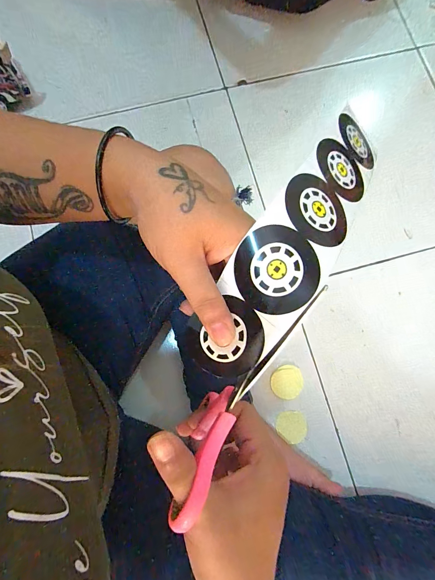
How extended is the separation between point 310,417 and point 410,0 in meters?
0.889

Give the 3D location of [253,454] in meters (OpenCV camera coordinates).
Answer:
(0.022, 0.102, 0.184)

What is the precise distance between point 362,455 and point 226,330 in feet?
1.404

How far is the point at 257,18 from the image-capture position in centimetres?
61.3

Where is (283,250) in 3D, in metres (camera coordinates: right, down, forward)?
(0.036, -0.022, 0.162)

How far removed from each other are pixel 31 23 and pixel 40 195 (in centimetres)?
77.4

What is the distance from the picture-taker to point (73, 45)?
0.720m

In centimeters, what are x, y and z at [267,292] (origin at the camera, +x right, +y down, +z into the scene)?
(2.7, 0.1, 16.0)

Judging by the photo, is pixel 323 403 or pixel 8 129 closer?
pixel 8 129

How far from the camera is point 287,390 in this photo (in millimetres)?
463

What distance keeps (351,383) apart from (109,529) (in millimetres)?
383

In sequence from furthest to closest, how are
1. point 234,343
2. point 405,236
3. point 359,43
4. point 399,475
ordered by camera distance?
point 359,43
point 405,236
point 399,475
point 234,343

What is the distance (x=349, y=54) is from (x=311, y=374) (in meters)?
0.644

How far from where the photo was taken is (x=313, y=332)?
491 millimetres

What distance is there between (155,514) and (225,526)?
0.708 ft

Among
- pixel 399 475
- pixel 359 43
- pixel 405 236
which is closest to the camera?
pixel 399 475

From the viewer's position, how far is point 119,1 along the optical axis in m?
0.621

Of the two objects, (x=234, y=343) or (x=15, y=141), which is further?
(x=15, y=141)

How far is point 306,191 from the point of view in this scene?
0.177 metres

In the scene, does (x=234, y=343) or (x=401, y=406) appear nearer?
(x=234, y=343)

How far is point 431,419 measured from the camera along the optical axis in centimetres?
46.8

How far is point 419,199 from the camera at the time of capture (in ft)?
1.774

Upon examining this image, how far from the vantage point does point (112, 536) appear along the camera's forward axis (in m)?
0.306
